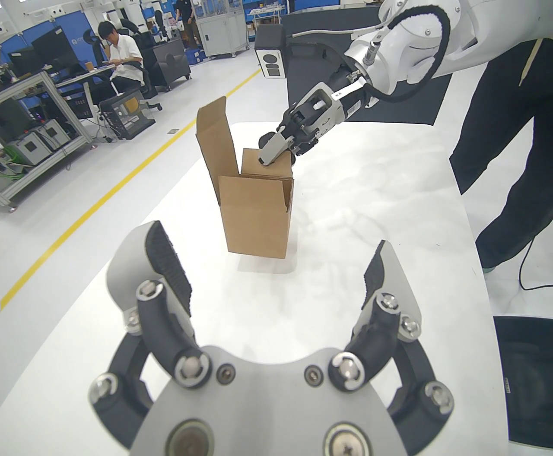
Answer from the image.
If you measured straight from the brown corrugated-cardboard carton seen at x=255, y=216 to the brushed-metal base plate seen at x=267, y=410 with a ruler, what would you get? roughly 20 cm
What's the z-distance of the brushed-metal base plate seen at x=267, y=410 from the camera? roughly 5 cm
Any idea how far the surface at x=364, y=60 is from the surface at x=62, y=104? roughly 315 cm
